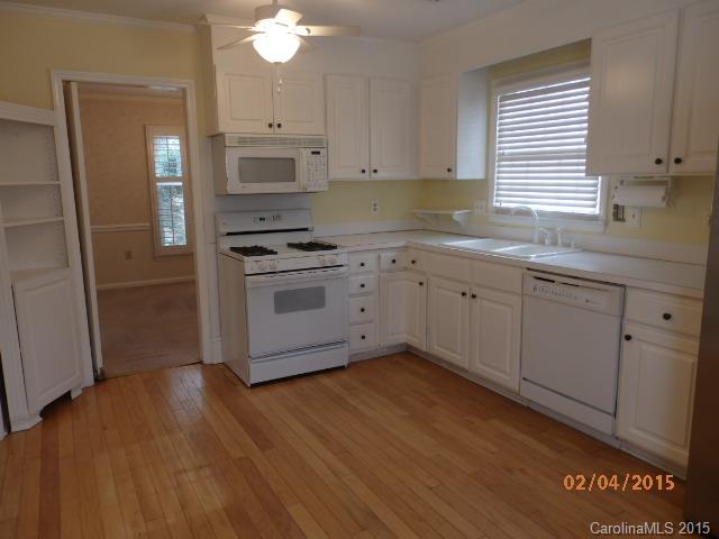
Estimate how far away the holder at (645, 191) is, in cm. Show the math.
Edges: (613, 191), (670, 193)
Actual span ≈ 31.5 cm
Span in the image = sqrt((670 - 613)^2 + (193 - 191)^2) = 57 px
Focal length ≈ 520 px
Depth = focal length * actual span / span in the image = 520 * 31.5 / 57 = 287.4 cm
